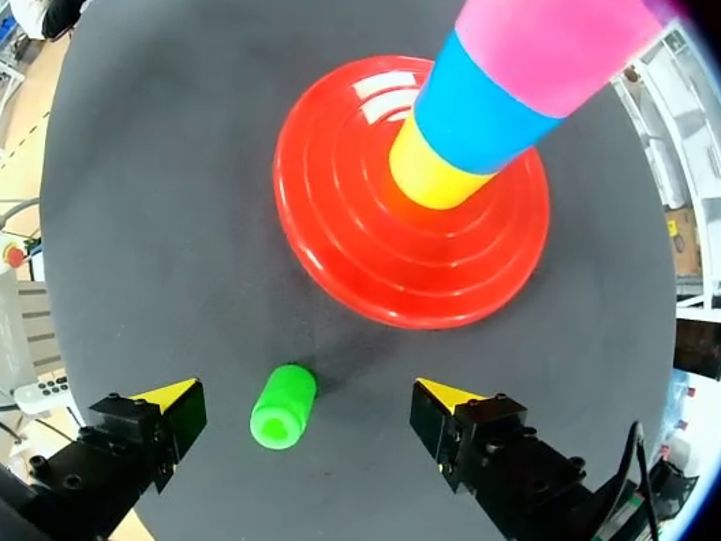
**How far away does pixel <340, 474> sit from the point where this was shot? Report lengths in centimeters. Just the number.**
15.2

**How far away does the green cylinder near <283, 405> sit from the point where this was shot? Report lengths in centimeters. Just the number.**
10.7

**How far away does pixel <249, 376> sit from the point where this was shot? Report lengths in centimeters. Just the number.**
15.2

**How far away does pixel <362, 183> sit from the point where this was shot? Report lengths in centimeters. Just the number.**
13.6

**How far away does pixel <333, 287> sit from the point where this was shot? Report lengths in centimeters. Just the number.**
13.6

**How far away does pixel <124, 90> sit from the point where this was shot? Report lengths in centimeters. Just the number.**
15.3

